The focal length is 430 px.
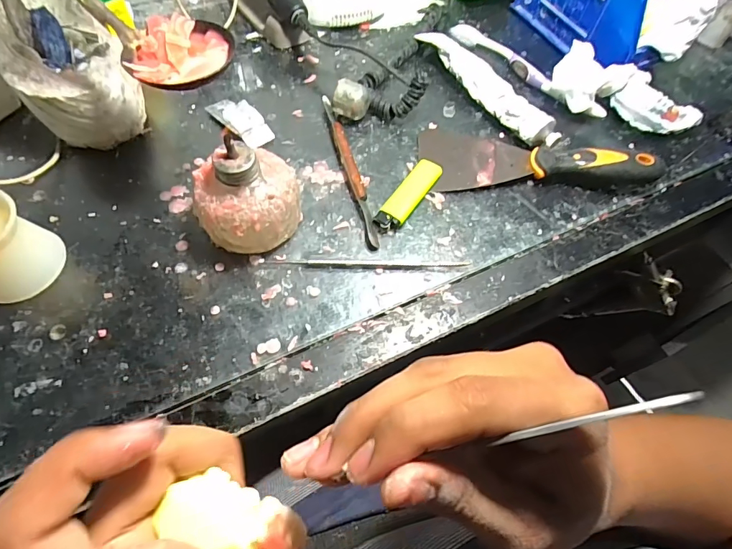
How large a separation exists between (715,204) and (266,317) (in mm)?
397

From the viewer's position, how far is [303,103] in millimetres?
413

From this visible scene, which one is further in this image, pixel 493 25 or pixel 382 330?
pixel 493 25

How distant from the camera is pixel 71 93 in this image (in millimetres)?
316

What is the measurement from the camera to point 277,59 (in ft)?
1.459

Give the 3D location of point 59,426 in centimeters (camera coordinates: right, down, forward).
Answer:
(-19.0, 9.4, 26.6)

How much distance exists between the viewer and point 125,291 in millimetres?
310

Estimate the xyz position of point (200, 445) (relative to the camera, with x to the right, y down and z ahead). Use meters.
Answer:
(-0.064, 0.066, 0.165)

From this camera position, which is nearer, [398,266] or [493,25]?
[398,266]

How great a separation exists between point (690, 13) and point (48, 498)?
573 mm

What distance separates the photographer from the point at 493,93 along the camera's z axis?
0.402 metres

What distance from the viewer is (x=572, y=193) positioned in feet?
1.240

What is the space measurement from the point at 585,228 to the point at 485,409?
0.281 m

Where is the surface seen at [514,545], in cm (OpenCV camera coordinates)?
(5.4, 9.9, 15.6)

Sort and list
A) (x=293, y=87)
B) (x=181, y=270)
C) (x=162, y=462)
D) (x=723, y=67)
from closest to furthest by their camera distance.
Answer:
(x=162, y=462) < (x=181, y=270) < (x=293, y=87) < (x=723, y=67)

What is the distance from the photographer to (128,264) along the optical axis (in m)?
0.321

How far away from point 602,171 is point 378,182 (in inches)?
7.46

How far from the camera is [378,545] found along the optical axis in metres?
0.256

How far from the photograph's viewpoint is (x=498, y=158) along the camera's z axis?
1.254ft

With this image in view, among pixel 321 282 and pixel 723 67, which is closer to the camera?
pixel 321 282

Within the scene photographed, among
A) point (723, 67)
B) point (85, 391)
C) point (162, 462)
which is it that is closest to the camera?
point (162, 462)

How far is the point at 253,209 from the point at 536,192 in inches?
9.56

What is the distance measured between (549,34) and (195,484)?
0.541m
